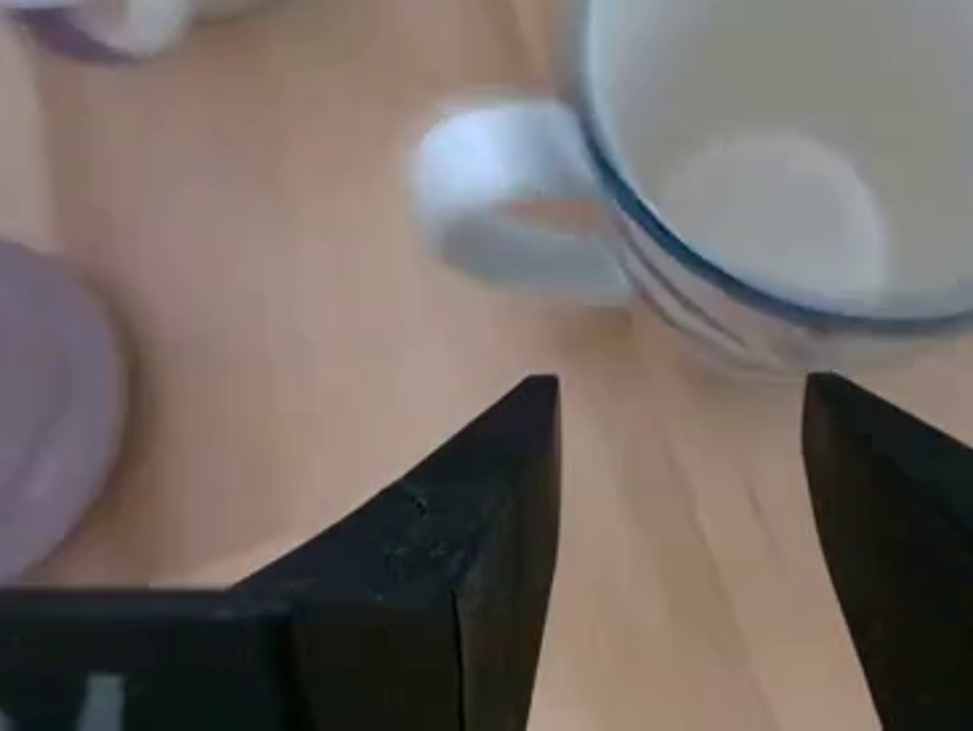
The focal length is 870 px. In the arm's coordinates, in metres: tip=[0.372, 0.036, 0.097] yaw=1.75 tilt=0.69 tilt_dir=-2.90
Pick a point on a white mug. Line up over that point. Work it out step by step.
White mug: at (766, 142)
Where the gripper would land: (677, 474)
Offset right in the picture ≈ 0.026 m
Offset up in the picture ≈ 0.087 m
Picture right, in the arm's axes = (cos(yaw), sin(yaw)) = (cos(1.75), sin(1.75)) = (-0.178, 0.984)
Picture up, in the arm's axes = (-sin(yaw), cos(yaw)) = (-0.984, -0.178)
Move = offset right * picture right + offset up * picture up = 0.026 * (-0.178, 0.984) + 0.087 * (-0.984, -0.178) = (-0.090, 0.010) m
New position = tip + move = (0.372, 0.036) + (-0.090, 0.010) = (0.282, 0.046) m
Length of the move = sqrt((-0.090)^2 + 0.010^2) = 0.091 m
Lined up before the move (within 0.02 m)? 0.091 >= 0.02, so no
